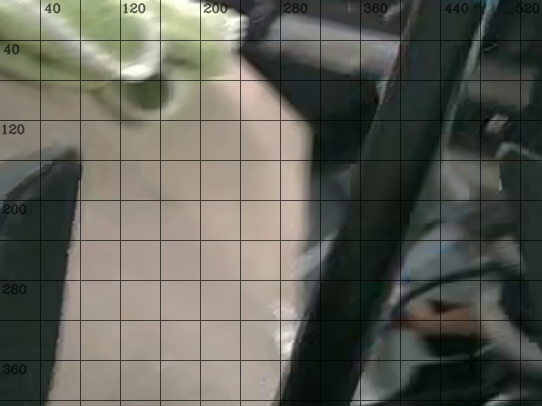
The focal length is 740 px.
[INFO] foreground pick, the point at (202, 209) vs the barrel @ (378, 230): the barrel @ (378, 230)
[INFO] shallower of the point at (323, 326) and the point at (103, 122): the point at (323, 326)
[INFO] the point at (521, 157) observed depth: 0.100 m
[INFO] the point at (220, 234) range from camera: 0.417 m
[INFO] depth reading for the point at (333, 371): 0.095 m
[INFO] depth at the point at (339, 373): 0.095 m
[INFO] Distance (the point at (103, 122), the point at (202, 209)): 0.074 m
